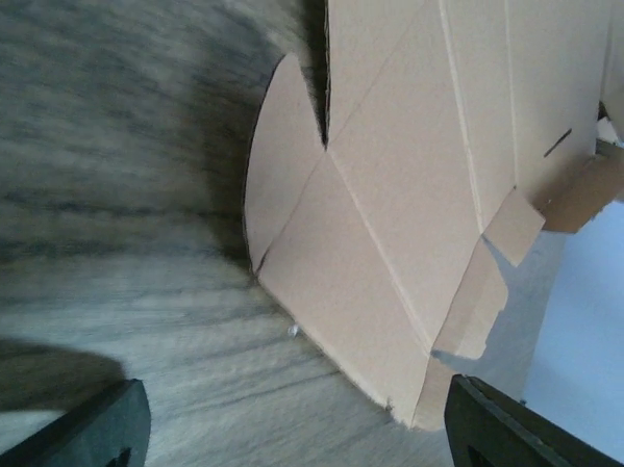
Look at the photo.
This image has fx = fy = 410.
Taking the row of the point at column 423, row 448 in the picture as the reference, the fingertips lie above it.
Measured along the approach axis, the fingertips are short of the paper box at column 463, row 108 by 0.150 m.
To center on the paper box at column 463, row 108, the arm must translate right.
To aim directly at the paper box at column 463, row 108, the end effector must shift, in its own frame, up.
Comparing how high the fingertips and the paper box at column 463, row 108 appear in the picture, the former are lower.
